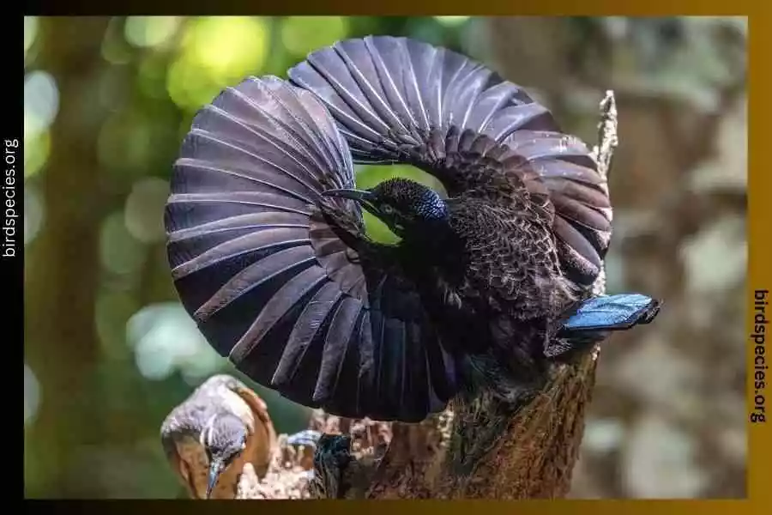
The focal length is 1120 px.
Prompt: Where along the depth axis is the display bird located at 447,249, counting from the camera?
(A) 307 mm (B) 163 mm (C) 86 mm (D) 581 mm
Response: D

Prompt: Grasp planning: width of the display bird located at 447,249?
(A) 381 mm (B) 260 mm (C) 818 mm (D) 558 mm
Response: B

